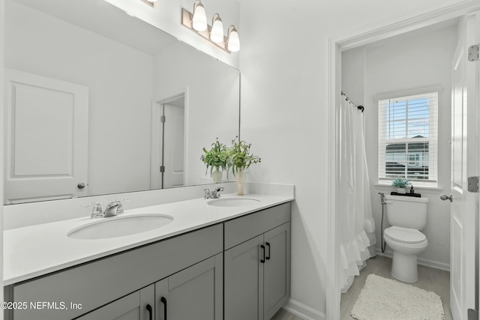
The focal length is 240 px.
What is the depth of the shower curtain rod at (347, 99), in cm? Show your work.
Edge pixels: (340, 93), (364, 110)
True size ~ 33.2 cm
Size in the image = sqrt((364 - 340)**2 + (110 - 93)**2) = 29 px
Depth = focal length * true size / size in the image = 240 * 33.2 / 29 = 274.8 cm
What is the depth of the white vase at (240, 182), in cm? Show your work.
Edge pixels: (239, 170), (239, 195)
True size ~ 21.4 cm
Size in the image = 195 - 170 = 25 px
Depth = focal length * true size / size in the image = 240 * 21.4 / 25 = 205.4 cm
